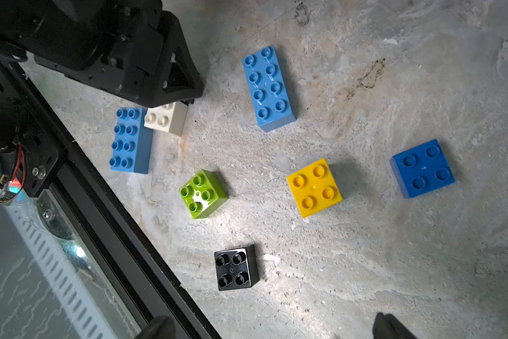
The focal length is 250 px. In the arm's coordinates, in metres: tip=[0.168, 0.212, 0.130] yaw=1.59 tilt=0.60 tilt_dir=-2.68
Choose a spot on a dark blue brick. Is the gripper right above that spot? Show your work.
Dark blue brick: pixel (422, 167)
Spot straight below the gripper: (313, 258)
Offset right in the image ≈ 0.079 m
Offset up in the image ≈ 0.067 m
Image right, in the arm's axes = (cos(yaw), sin(yaw)) = (cos(1.59), sin(1.59)) = (-0.019, 1.000)
Image up, in the arm's axes = (-sin(yaw), cos(yaw)) = (-1.000, -0.019)
Move = offset right * image right + offset up * image up = 0.079 * (-0.019, 1.000) + 0.067 * (-1.000, -0.019) = (-0.069, 0.078) m
New position = tip + move = (0.168, 0.212) + (-0.069, 0.078) = (0.099, 0.290) m
Distance to move = sqrt((-0.069)^2 + 0.078^2) = 0.104 m
Lined up (within 0.02 m)? 0.104 >= 0.02, so no
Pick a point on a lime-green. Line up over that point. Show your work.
Lime-green: pixel (202, 194)
Spot straight below the gripper: (313, 258)
Offset right in the image ≈ -0.095 m
Offset up in the image ≈ 0.051 m
Image right, in the arm's axes = (cos(yaw), sin(yaw)) = (cos(1.59), sin(1.59)) = (-0.019, 1.000)
Image up, in the arm's axes = (-sin(yaw), cos(yaw)) = (-1.000, -0.019)
Move = offset right * image right + offset up * image up = -0.095 * (-0.019, 1.000) + 0.051 * (-1.000, -0.019) = (-0.049, -0.096) m
New position = tip + move = (0.168, 0.212) + (-0.049, -0.096) = (0.119, 0.116) m
Distance to move = sqrt((-0.049)^2 + (-0.096)^2) = 0.108 m
Lined up before moving (within 0.02 m)? 0.108 >= 0.02, so no
